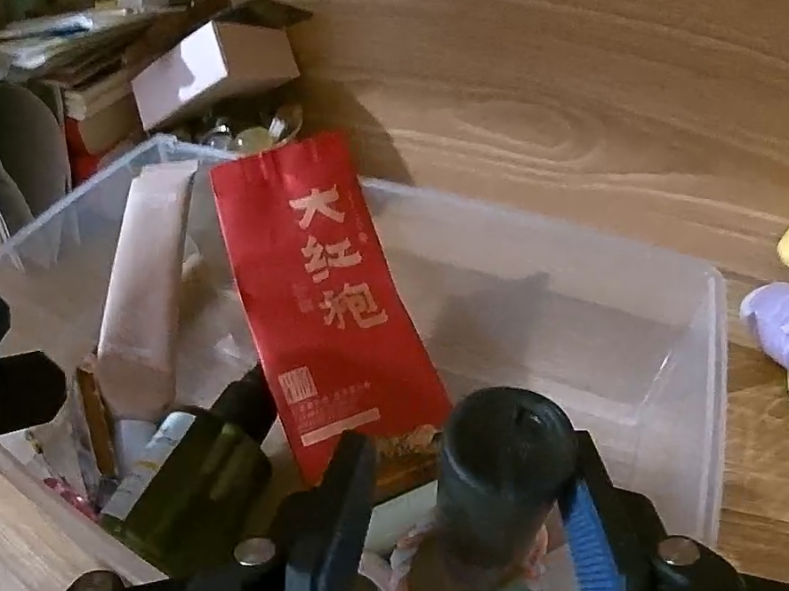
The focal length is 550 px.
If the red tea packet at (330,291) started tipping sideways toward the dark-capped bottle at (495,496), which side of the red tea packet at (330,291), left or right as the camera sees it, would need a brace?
right

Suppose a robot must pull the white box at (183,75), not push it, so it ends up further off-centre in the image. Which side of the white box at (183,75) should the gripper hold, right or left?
left

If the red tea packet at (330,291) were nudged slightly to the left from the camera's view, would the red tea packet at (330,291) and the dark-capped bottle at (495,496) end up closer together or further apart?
further apart

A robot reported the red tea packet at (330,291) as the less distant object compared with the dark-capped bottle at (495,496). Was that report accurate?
no

